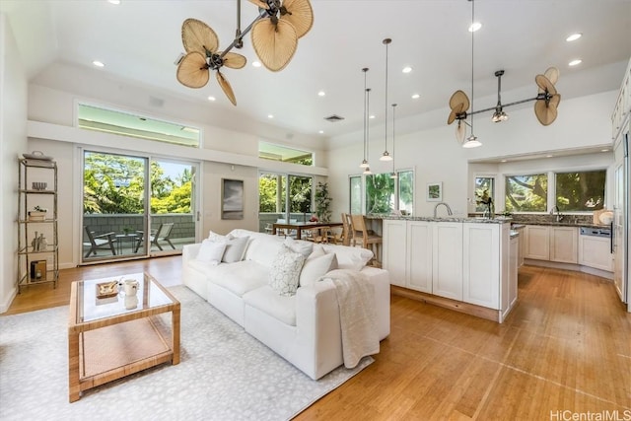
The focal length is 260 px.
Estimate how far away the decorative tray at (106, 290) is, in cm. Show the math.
Opposite edges: (96, 289), (118, 289)
Actual size ≈ 20.2 cm
Apparent size = 118 - 96 = 22 px
Distance = focal length * actual size / apparent size = 260 * 20.2 / 22 = 238.7 cm
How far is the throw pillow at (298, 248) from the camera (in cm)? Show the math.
Opposite edges: (286, 237), (312, 252)
Actual size ≈ 32.1 cm
Apparent size = sqrt((312 - 286)^2 + (252 - 237)^2) = 30 px
Distance = focal length * actual size / apparent size = 260 * 32.1 / 30 = 278.2 cm
